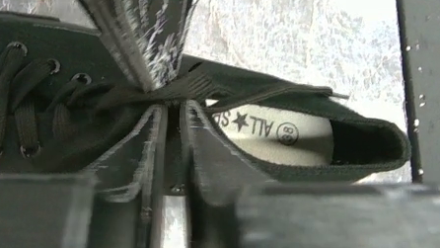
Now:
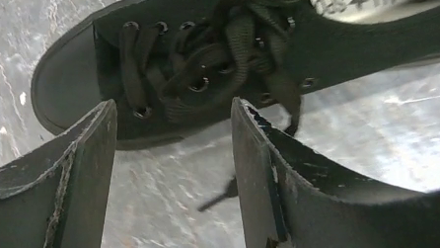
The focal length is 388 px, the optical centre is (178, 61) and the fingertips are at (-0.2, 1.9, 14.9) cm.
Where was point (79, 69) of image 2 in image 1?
out of view
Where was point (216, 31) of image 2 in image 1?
[118, 104]
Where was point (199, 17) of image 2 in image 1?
[98, 74]
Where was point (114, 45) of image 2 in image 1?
out of view
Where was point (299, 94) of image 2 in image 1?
[165, 193]
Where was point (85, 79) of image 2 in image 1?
out of view
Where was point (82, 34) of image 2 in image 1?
out of view
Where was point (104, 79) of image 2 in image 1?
out of view
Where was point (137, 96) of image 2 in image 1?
out of view
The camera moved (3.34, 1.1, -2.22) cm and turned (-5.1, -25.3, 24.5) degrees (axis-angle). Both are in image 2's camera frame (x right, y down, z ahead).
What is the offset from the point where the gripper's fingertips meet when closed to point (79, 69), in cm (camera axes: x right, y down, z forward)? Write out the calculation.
Match in image 1: out of view, so can't triangulate
Estimated depth ~ 21.1 cm
Right of the camera = (x - centre x) * depth / focal length = (79 - 178) * 21.1 / 388 = -5.4 cm
Down from the camera = (y - centre y) * depth / focal length = (69 - 61) * 21.1 / 388 = 0.4 cm
Offset = (right, down, depth) - fingertips = (-5.4, 0.4, 21.1) - (-0.2, 1.9, 14.9) = (-5.2, -1.5, 6.2) cm
Between the fingers? no
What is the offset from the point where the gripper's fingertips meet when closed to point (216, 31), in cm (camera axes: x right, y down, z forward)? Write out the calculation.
Match in image 1: (118, 104)
Lens distortion: small
Without the rotation = (118, 104) rotated by (5.1, 25.3, -24.5) degrees = (304, 55)
Shift in x = 304 - 216 = 88 px
Pixels from centre = 304 - 178 = 126 px
Depth = (focal length * move right - pixels from centre * move ahead) / shift = (388 * 3.34 - 126 * (-2.22)) / 88 = (1295.92 - (-279.72)) / 88 = 1575.64 / 88 = 17.9 cm
Right of the camera = (x - centre x) * depth / focal length = (216 - 178) * 17.9 / 388 = 1.8 cm
Down from the camera = (y - centre y) * depth / focal length = (31 - 61) * 17.9 / 388 = -1.4 cm
Offset = (right, down, depth) - fingertips = (1.8, -1.4, 17.9) - (-0.2, 1.9, 14.9) = (2.0, -3.3, 3.0) cm
Between the fingers? no
